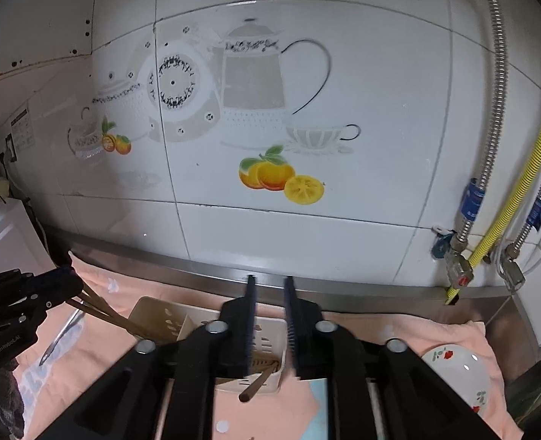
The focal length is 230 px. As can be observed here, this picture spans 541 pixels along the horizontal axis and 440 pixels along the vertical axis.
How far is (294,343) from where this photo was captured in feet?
0.246

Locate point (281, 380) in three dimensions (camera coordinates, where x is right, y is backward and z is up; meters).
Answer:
(0.018, -0.304, -0.252)

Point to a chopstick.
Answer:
[258, 382]

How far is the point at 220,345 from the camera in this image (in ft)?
0.233

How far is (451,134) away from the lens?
0.620ft

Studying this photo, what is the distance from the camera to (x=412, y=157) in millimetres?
217

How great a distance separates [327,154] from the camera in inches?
9.39

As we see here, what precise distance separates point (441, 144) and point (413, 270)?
0.190 metres

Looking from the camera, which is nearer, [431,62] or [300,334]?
[300,334]

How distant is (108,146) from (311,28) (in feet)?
1.031

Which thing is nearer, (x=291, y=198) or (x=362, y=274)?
(x=291, y=198)

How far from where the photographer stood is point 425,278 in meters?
0.303

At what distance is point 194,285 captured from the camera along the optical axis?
0.367 metres

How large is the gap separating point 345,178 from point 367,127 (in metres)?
0.063

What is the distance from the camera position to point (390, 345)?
0.215 feet

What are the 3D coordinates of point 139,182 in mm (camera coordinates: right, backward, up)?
(-196, -306, 56)

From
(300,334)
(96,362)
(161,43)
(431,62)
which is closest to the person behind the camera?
(300,334)

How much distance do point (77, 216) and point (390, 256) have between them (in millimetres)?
612
